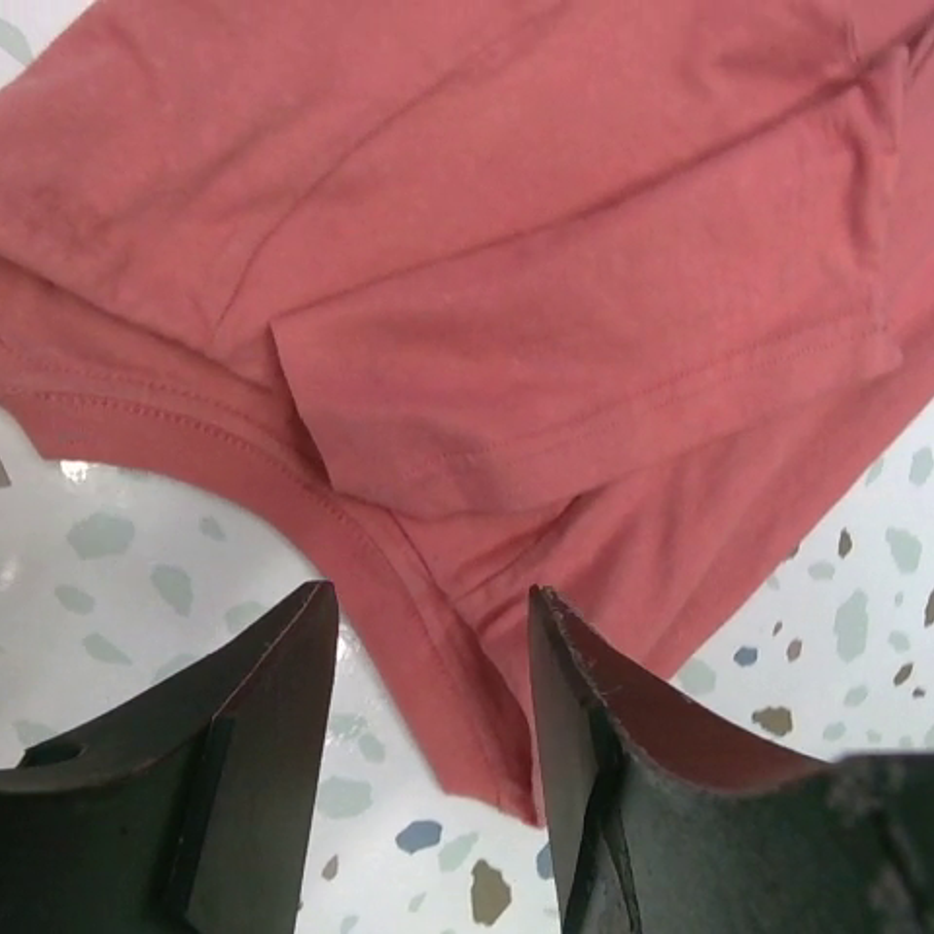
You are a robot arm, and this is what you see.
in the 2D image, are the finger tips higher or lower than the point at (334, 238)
lower
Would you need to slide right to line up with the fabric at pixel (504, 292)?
yes
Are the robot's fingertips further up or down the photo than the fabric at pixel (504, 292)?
down
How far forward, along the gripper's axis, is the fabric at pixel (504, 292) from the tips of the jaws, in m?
0.107 metres
